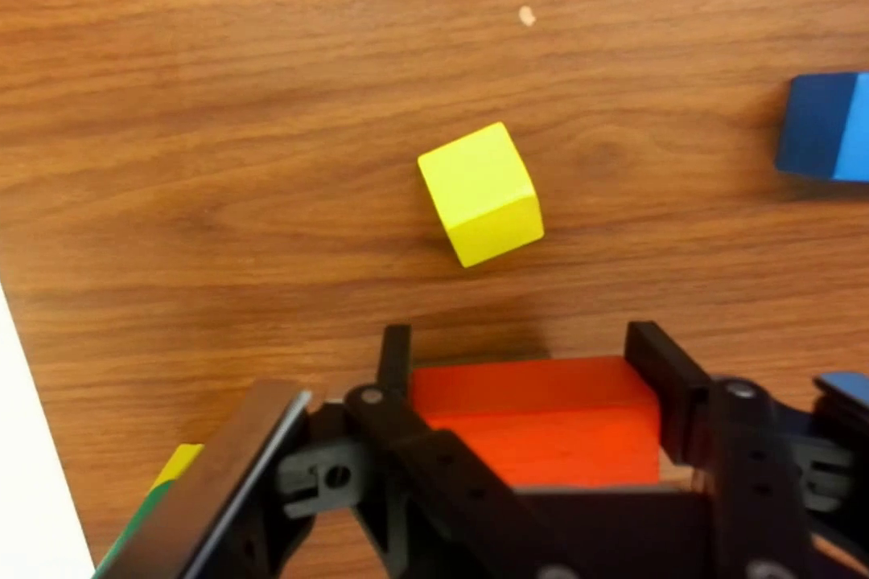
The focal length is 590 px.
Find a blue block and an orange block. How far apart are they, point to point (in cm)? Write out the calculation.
Blue block: at (863, 115), depth ≈ 16.1 cm
Orange block: at (552, 416), depth ≈ 14.6 cm
Offset in the image plane ≈ 11.8 cm
Depth offset = 16.1 - 14.6 = 1.5 cm
Total distance = √(offset in the image plane² + depth offset²) = √(11.8² + 1.5²) = 11.9 cm
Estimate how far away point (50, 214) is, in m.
0.200
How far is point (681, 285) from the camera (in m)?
0.203
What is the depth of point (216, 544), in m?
0.082
